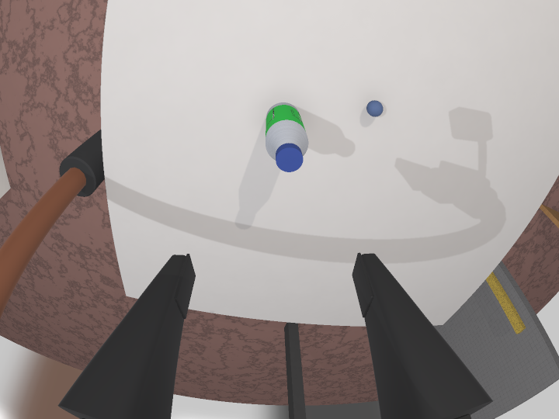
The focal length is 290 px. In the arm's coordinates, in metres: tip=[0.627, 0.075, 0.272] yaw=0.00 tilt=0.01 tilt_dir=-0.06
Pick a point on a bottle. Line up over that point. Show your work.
Bottle: pixel (286, 136)
Spot straight below the gripper: (269, 89)
Gap right in the image ≈ 0.018 m
Gap up in the image ≈ -0.030 m
Image right, in the arm's axes = (cos(yaw), sin(yaw)) = (cos(0.00), sin(0.00)) = (1.000, 0.000)
Image up, in the arm's axes = (-sin(yaw), cos(yaw)) = (0.000, 1.000)
Move = gap right · image right + gap up · image up = 0.018 · (1.000, 0.000) + (-0.030) · (0.000, 1.000) = (0.018, -0.030) m
Target = tip + move = (0.627, 0.075) + (0.018, -0.030) = (0.645, 0.045) m
Distance to move = √(0.018² + (-0.030)²) = 0.035 m
Lined up before moving (within 0.02 m)? 0.035 ≥ 0.02, so no
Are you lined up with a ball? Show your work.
Ball: pixel (374, 108)
Spot straight below the gripper: (269, 89)
Gap right in the image ≈ 0.157 m
Gap up in the image ≈ -0.017 m
Image right, in the arm's axes = (cos(yaw), sin(yaw)) = (cos(0.00), sin(0.00)) = (1.000, 0.000)
Image up, in the arm's axes = (-sin(yaw), cos(yaw)) = (0.000, 1.000)
Move = gap right · image right + gap up · image up = 0.157 · (1.000, 0.000) + (-0.017) · (0.000, 1.000) = (0.157, -0.017) m
Target = tip + move = (0.627, 0.075) + (0.157, -0.017) = (0.784, 0.058) m
Distance to move = √(0.157² + (-0.017)²) = 0.158 m
Lined up (within 0.02 m)? 0.158 ≥ 0.02, so no
